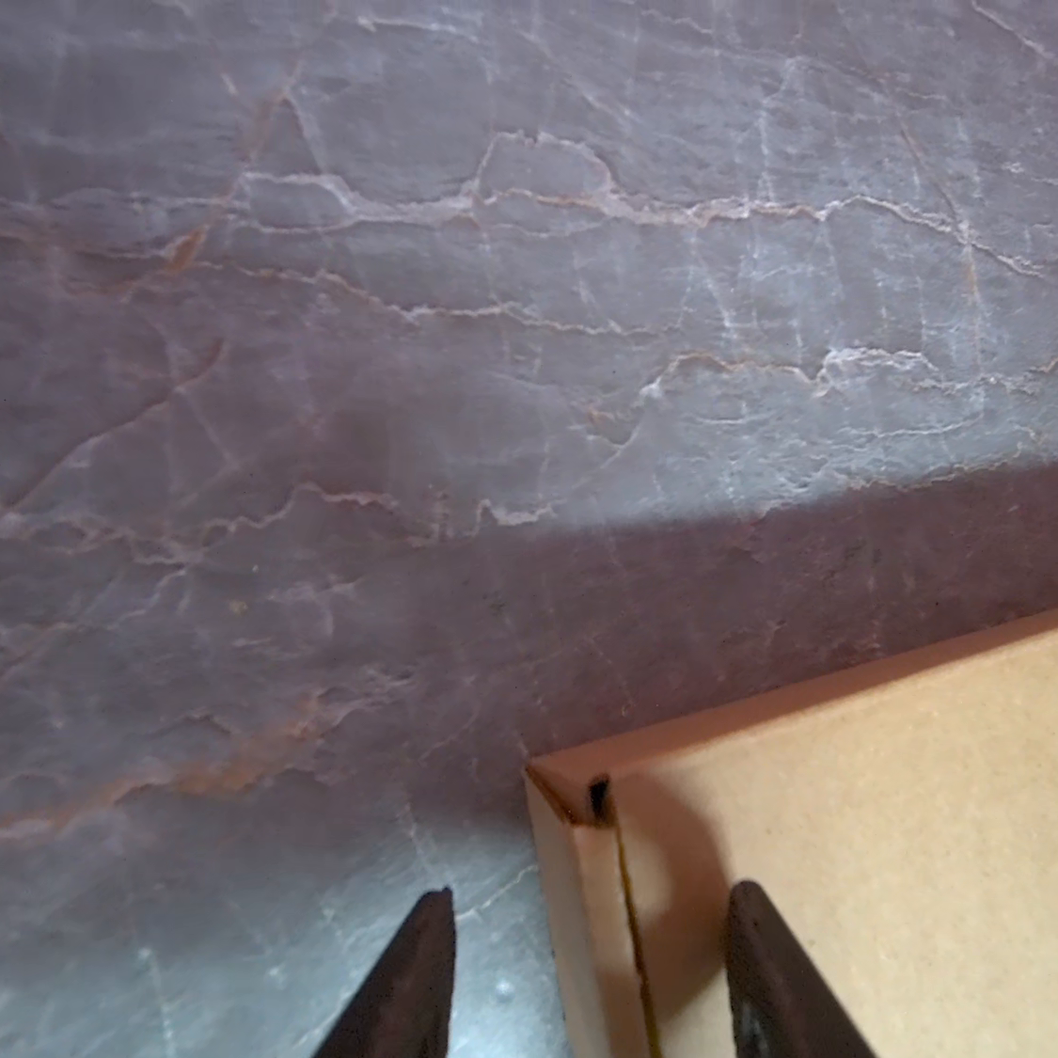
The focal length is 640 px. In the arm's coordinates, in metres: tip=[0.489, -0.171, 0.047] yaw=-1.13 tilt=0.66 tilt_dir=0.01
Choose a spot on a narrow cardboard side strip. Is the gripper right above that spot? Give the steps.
Narrow cardboard side strip: pixel (580, 852)
Going straight down, the gripper lands at: (582, 926)
Offset right in the picture ≈ -0.001 m
Offset up in the picture ≈ 0.009 m
Picture right, in the arm's axes = (cos(yaw), sin(yaw)) = (cos(-1.13), sin(-1.13)) = (0.427, -0.904)
Picture up, in the arm's axes = (-sin(yaw), cos(yaw)) = (0.904, 0.427)
Move = offset right × picture right + offset up × picture up = -0.001 × (0.427, -0.904) + 0.009 × (0.904, 0.427) = (0.008, 0.005) m
Target = tip + move = (0.489, -0.171) + (0.008, 0.005) = (0.497, -0.166) m
Distance to move = √(0.008² + 0.005²) = 0.009 m
Lined up (within 0.02 m)? 0.009 < 0.02, so yes
